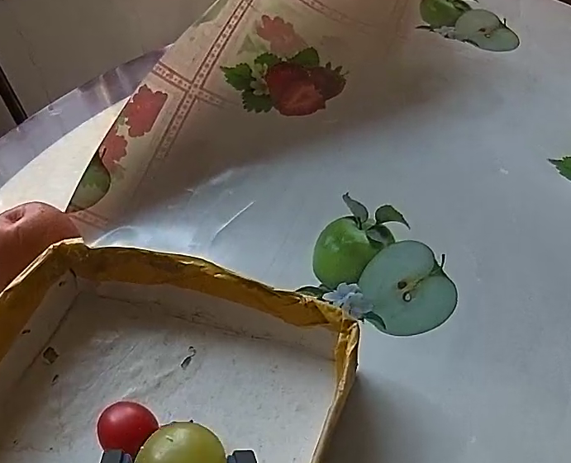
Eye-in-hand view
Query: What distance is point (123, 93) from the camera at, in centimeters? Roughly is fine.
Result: ~60 centimeters
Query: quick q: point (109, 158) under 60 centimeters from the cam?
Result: yes
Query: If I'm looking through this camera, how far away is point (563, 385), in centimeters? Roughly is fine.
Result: ~24 centimeters
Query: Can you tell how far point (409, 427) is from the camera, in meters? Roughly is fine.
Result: ~0.23 meters
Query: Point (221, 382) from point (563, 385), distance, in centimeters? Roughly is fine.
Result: ~19 centimeters
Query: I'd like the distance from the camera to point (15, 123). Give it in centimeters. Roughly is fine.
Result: ~107 centimeters
